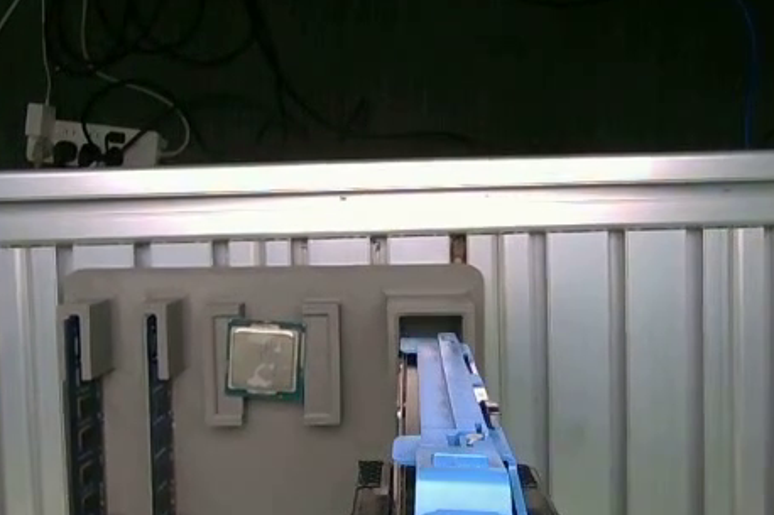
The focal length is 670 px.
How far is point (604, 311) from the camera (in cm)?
34.0
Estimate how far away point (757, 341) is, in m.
0.34
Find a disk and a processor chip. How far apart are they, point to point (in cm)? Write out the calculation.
Disk: pixel (450, 461), depth: about 13.3 cm
Processor chip: pixel (266, 360), depth: about 31.8 cm
Offset in the image plane: about 7.7 cm
Depth offset = 31.8 - 13.3 = 18.5 cm
Total distance = sqrt(offset in the image plane^2 + depth offset^2) = sqrt(7.7^2 + 18.5^2) = 20.0 cm
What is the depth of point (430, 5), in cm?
116.5
